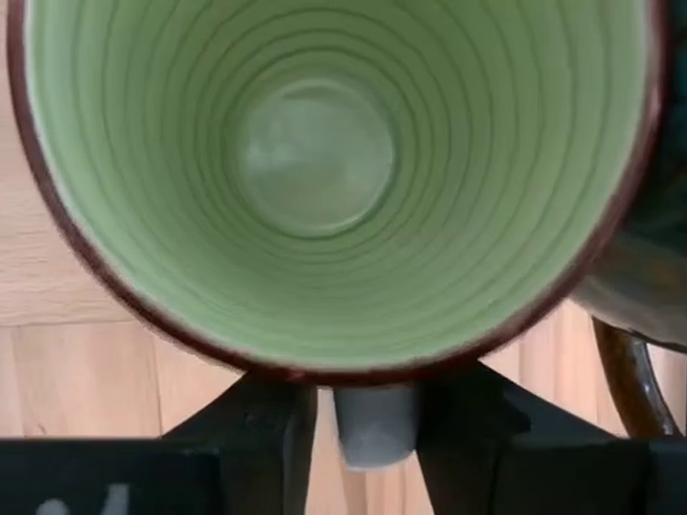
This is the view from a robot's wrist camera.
Q1. How far away along the pointing direction is the green mug at (329, 170) from the gripper fingertips in cm?
A1. 2.7

